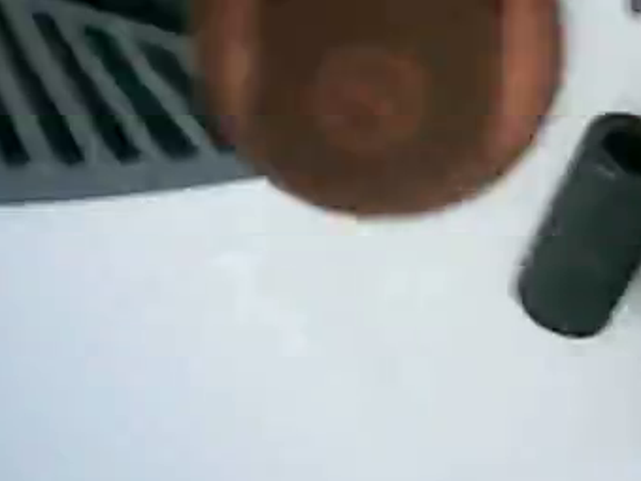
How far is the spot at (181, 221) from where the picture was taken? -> I'd estimate 26.0 cm.
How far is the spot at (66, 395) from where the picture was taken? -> I'd estimate 23.5 cm.
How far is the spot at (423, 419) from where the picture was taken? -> I'd estimate 27.4 cm.
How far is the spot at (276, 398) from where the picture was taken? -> I'd estimate 25.6 cm.
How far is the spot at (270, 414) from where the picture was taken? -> I'd estimate 25.4 cm.
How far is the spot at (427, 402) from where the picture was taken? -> I'd estimate 27.6 cm.
